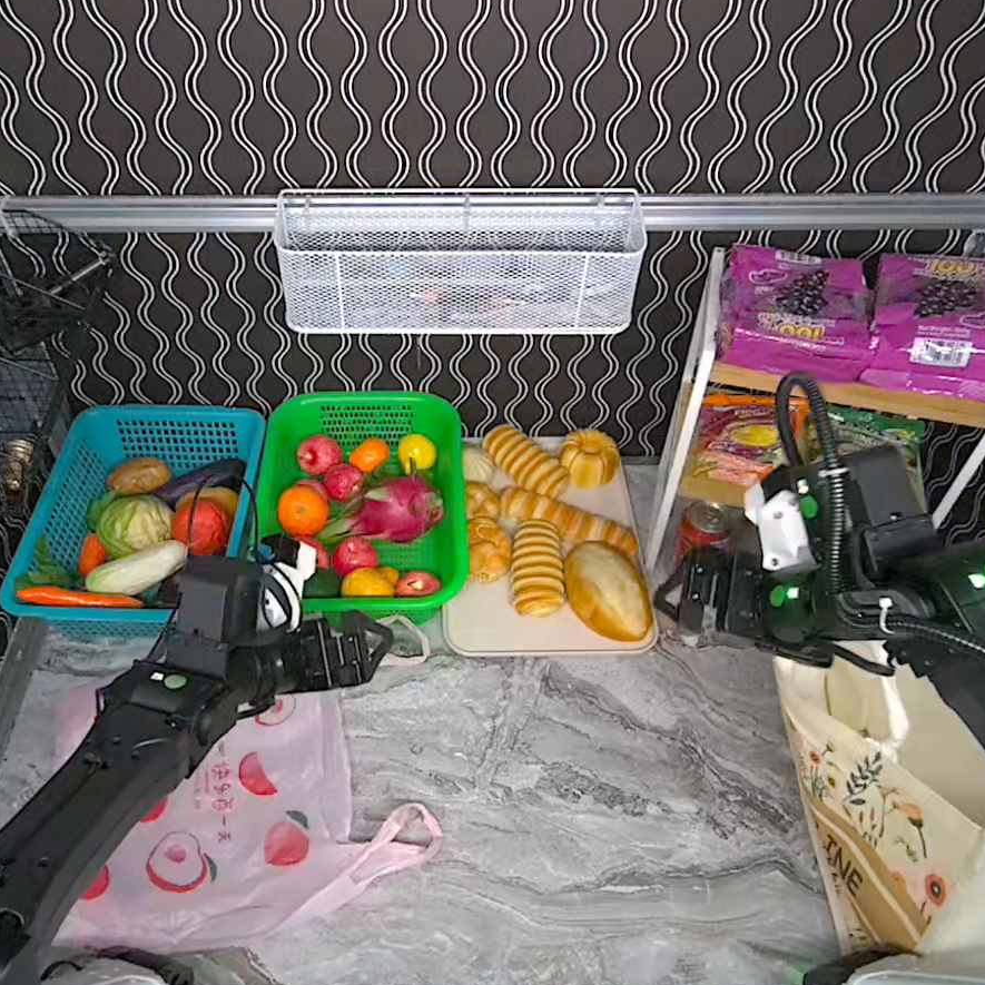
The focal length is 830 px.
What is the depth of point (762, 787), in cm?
91.9
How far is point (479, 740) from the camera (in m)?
0.96
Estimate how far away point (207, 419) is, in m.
1.16
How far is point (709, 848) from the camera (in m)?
0.88
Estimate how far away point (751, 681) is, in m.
1.00
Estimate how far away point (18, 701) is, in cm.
100.4
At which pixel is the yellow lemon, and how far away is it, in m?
(413, 452), 1.176 m
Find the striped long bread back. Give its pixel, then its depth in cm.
(524, 459), 117.6 cm
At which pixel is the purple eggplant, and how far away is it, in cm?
(228, 472), 116.0 cm
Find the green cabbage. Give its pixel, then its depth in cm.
(122, 527), 104.4 cm
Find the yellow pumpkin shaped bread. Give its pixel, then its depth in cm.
(591, 457), 117.7 cm
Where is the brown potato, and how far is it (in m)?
(136, 474), 1.158 m
